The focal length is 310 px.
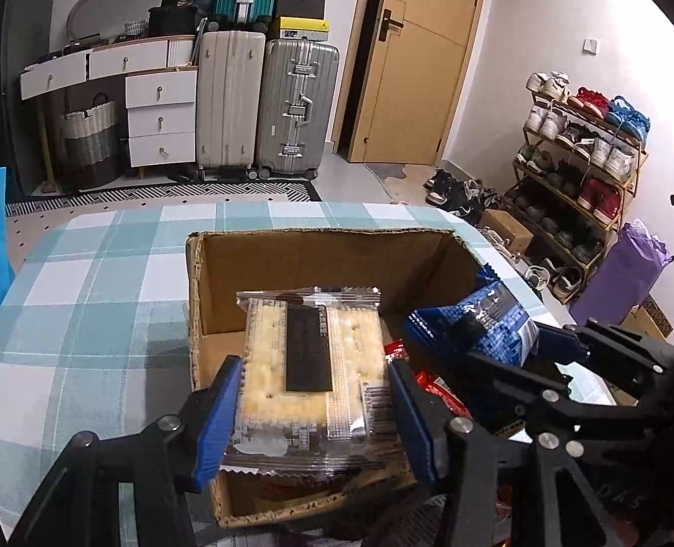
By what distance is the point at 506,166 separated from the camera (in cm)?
212.1

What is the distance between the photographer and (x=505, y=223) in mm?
1704

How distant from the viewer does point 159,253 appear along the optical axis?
36.1cm

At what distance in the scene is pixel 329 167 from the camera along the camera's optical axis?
2.247 m

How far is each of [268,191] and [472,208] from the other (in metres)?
1.375

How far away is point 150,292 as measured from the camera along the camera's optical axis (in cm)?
30.7

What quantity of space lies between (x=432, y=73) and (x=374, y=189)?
48.80 inches

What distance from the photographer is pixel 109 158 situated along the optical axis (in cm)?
149.8

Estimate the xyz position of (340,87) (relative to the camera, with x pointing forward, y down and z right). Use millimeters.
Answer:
(2088, -1436, 49)

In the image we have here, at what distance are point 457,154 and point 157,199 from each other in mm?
2572

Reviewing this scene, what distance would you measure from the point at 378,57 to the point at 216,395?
97.90 inches

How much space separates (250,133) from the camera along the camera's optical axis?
1.687m

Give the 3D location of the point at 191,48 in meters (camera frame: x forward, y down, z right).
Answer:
(1.244, -1.275, -0.780)

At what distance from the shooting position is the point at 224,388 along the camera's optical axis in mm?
87

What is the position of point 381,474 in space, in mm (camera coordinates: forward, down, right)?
(91, 70, 17)

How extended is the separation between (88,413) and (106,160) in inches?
78.76

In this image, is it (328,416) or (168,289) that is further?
(168,289)

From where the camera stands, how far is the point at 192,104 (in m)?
1.455

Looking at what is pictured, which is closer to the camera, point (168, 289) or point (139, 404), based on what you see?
point (139, 404)

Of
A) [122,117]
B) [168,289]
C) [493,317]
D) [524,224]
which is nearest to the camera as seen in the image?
[493,317]

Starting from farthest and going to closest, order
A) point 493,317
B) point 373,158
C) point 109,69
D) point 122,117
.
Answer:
1. point 373,158
2. point 122,117
3. point 109,69
4. point 493,317

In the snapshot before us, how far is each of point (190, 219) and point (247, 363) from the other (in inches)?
15.45

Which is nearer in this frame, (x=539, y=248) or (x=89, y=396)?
(x=89, y=396)
